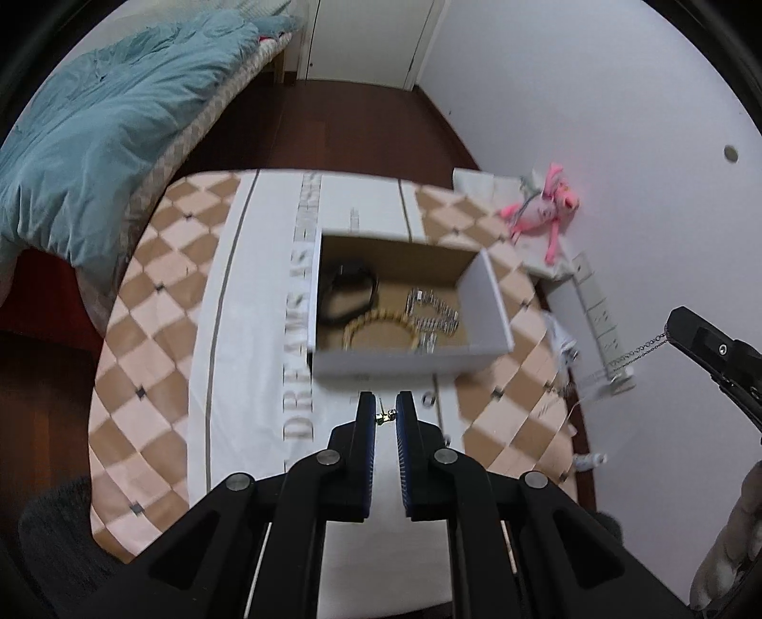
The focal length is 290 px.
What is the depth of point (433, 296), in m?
0.34
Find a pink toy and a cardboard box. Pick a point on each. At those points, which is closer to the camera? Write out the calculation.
Pink toy: pixel (559, 203), depth ≈ 71.1 cm
Cardboard box: pixel (461, 276), depth ≈ 33.9 cm
Compare the depths: 33.9 < 71.1
Closer: cardboard box
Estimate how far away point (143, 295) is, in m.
0.25
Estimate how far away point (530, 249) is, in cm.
83.8
